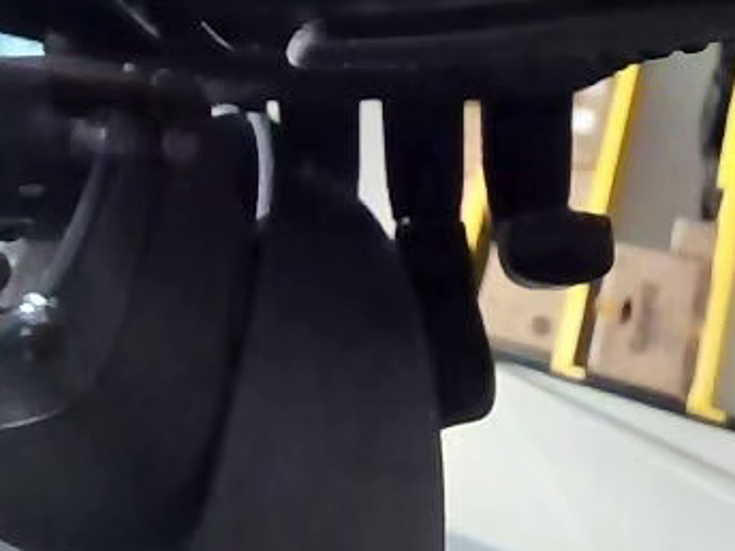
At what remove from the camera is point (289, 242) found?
0.271ft

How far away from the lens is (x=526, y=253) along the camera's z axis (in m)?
0.12

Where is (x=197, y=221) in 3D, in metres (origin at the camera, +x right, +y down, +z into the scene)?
(-0.019, -0.006, 0.071)

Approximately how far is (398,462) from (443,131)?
0.186 ft

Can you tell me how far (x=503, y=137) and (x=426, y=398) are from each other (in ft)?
0.17

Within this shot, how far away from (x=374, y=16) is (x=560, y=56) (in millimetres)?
22

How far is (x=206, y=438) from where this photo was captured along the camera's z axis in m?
0.07

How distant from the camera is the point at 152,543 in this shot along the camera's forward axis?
74mm

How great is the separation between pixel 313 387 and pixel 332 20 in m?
0.04

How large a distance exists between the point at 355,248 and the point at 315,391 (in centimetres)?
2.0

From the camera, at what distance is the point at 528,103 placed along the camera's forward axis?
101 mm

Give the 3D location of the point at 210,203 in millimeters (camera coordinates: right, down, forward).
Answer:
(-18, -8, 72)

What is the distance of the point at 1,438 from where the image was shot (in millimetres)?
63

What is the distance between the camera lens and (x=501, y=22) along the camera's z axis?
0.07 m

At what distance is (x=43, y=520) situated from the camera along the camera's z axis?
0.239 ft

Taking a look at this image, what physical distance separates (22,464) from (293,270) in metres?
0.04

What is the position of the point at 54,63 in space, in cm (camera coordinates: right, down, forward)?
(-3.2, -2.2, 6.1)

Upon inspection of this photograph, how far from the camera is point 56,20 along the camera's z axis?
6.1 centimetres
